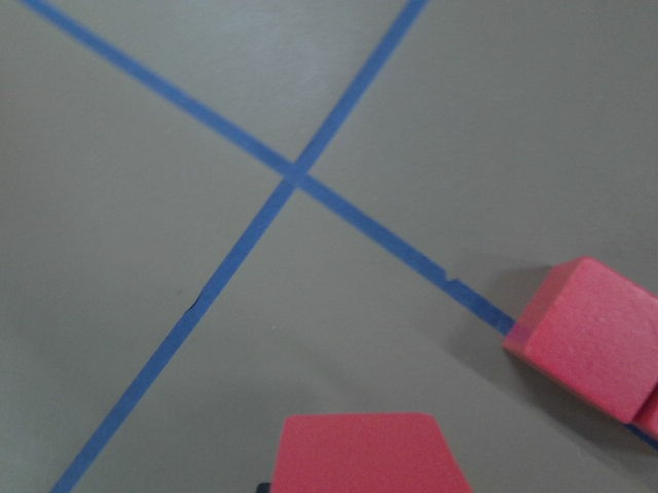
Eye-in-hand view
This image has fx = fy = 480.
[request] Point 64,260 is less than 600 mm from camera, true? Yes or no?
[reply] Yes
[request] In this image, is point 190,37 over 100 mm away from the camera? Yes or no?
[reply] Yes
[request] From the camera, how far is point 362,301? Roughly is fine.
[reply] 258 mm
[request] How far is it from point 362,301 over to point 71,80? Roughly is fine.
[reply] 228 mm
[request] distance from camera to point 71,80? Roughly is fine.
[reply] 298 mm
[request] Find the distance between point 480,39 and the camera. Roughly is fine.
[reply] 259 mm
